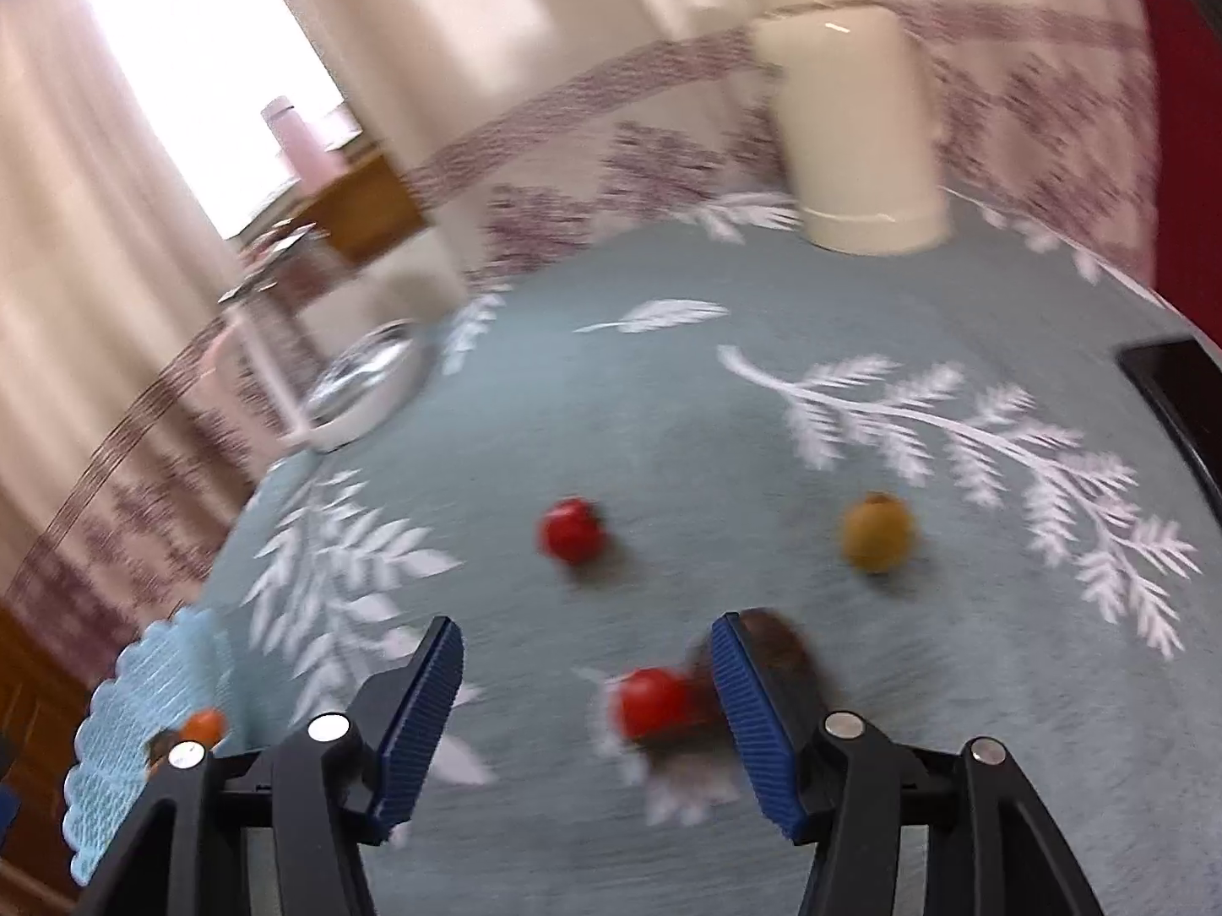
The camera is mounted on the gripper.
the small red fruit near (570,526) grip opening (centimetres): 2.8
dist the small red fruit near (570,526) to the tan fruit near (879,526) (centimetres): 12.5
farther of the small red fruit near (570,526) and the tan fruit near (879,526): small red fruit
